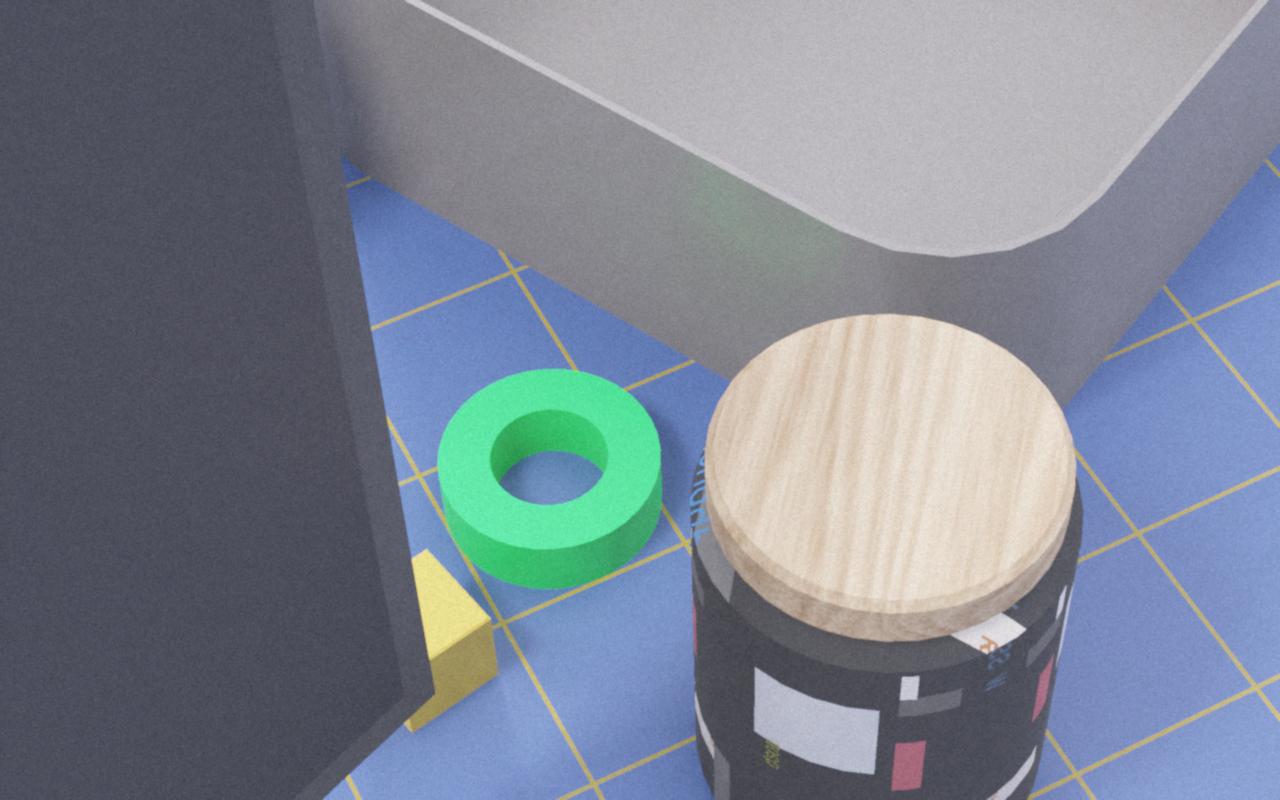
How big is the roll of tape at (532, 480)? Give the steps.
Actual size ≈ 5.9 cm
Edge pixels: (442, 492), (660, 465)
Size in pixels = √((660 - 442)² + (492 - 465)²) = 220 px
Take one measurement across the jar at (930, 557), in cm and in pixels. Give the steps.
Actual size ≈ 8.5 cm
Edge pixels: (691, 557), (1078, 557)
Size in pixels = 1078 - 691 = 387 px
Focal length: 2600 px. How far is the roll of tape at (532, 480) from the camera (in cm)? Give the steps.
Depth = focal length · actual size / size in pixels = 2600 · 5.9 / 220 = 69.7 cm
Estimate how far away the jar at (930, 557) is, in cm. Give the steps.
Depth = focal length · actual size / size in pixels = 2600 · 8.5 / 387 = 57.1 cm
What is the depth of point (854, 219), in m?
0.768
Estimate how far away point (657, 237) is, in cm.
71.0
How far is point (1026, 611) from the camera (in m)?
0.561
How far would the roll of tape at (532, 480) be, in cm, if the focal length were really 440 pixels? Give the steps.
Depth = focal length · actual size / size in pixels = 440 · 5.9 / 220 = 11.8 cm
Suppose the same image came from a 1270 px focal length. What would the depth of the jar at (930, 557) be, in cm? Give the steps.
Depth = focal length · actual size / size in pixels = 1270 · 8.5 / 387 = 27.9 cm
